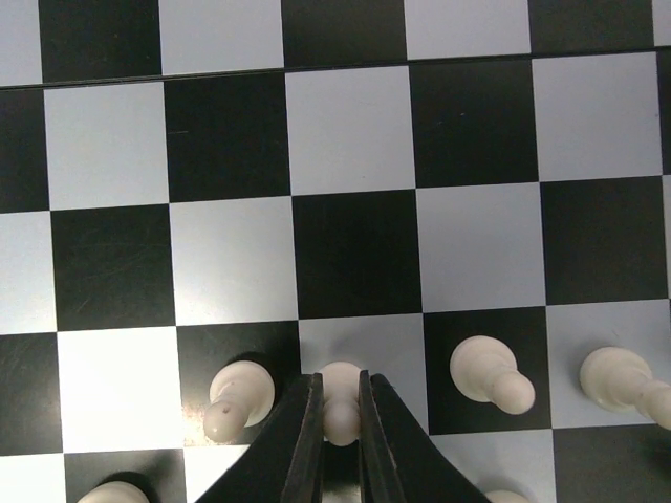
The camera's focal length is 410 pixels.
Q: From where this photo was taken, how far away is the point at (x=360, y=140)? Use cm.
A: 10.4 cm
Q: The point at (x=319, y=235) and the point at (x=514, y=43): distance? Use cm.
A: 7.0 cm
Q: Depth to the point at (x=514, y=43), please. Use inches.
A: 4.1 in
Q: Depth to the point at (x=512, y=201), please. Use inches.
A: 4.1 in
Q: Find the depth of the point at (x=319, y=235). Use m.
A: 0.104 m
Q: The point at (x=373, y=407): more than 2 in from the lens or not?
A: yes
